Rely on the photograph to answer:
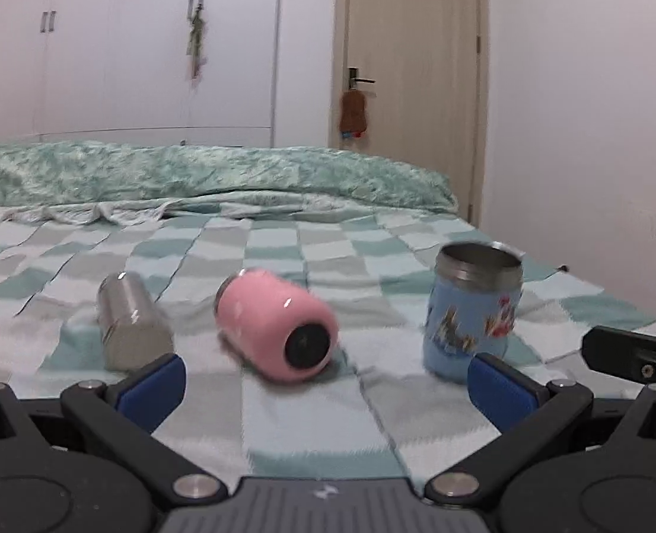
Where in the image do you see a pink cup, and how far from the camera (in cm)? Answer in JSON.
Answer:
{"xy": [275, 324], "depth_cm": 34.6}

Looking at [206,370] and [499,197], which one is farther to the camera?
[499,197]

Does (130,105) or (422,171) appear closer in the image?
(422,171)

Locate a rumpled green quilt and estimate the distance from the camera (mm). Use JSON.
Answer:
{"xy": [188, 179], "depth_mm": 1059}

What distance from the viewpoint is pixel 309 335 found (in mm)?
358

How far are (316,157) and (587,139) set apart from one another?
4.062 ft

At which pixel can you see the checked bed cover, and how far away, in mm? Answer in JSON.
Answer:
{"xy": [271, 422], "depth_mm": 304}

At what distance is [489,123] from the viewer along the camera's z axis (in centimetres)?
235.4

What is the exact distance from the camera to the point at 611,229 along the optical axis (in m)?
1.52

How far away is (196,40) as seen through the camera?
1938mm

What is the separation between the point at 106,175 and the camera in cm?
108.5

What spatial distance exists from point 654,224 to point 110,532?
1733mm

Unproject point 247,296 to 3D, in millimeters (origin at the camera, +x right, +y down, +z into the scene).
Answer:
(-70, 26, 385)

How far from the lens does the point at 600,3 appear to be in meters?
1.35

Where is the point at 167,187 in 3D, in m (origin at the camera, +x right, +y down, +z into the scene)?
(-0.399, -0.193, 1.042)

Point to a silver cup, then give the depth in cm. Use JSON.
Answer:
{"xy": [131, 321], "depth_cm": 34.4}

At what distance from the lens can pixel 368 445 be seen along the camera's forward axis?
287 millimetres

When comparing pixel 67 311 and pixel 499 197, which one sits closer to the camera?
pixel 67 311

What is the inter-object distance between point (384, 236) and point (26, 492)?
2.781 ft

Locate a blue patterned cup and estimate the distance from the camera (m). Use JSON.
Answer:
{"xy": [473, 312], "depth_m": 0.345}

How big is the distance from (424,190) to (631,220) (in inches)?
35.50

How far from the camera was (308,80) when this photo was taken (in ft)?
6.97
